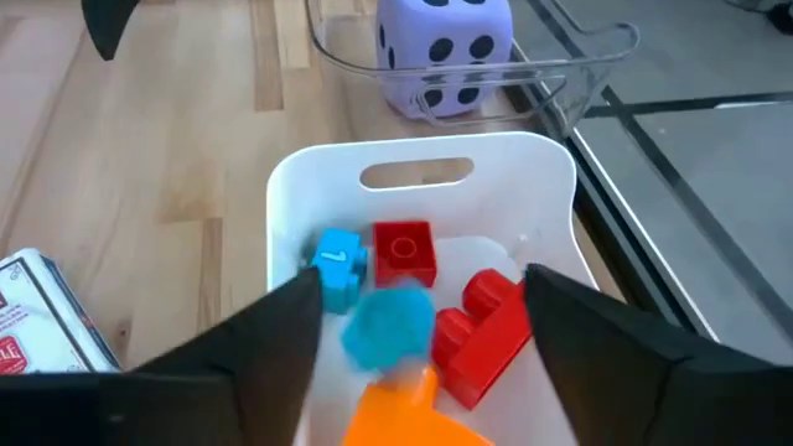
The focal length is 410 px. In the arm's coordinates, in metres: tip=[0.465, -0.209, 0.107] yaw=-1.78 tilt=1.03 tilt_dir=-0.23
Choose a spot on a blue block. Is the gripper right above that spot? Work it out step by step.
Blue block: pixel (337, 263)
Where the gripper would land: (412, 377)
Offset right in the picture ~ -0.035 m
Offset up in the picture ~ 0.052 m
Picture right, in the arm's axes = (cos(yaw), sin(yaw)) = (cos(-1.78), sin(-1.78)) = (-0.208, -0.978)
Picture up, in the arm's axes = (-sin(yaw), cos(yaw)) = (0.978, -0.208)
Move = offset right * picture right + offset up * picture up = -0.035 * (-0.208, -0.978) + 0.052 * (0.978, -0.208) = (0.058, 0.023) m
New position = tip + move = (0.465, -0.209) + (0.058, 0.023) = (0.523, -0.186) m
Distance to move = sqrt(0.058**2 + 0.023**2) = 0.062 m
Lined up (within 0.02 m)? 0.062 >= 0.02, so no
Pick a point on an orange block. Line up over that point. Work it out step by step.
Orange block: pixel (399, 415)
Where the gripper would land: (412, 377)
Offset right in the picture ~ -0.005 m
Offset up in the picture ~ -0.015 m
Picture right, in the arm's axes = (cos(yaw), sin(yaw)) = (cos(-1.78), sin(-1.78)) = (-0.208, -0.978)
Picture up, in the arm's axes = (-sin(yaw), cos(yaw)) = (0.978, -0.208)
Move = offset right * picture right + offset up * picture up = -0.005 * (-0.208, -0.978) + (-0.015) * (0.978, -0.208) = (-0.014, 0.008) m
New position = tip + move = (0.465, -0.209) + (-0.014, 0.008) = (0.451, -0.201) m
Distance to move = sqrt((-0.014)**2 + 0.008**2) = 0.016 m
Lined up to begin with (within 0.02 m)? 0.016 < 0.02, so yes
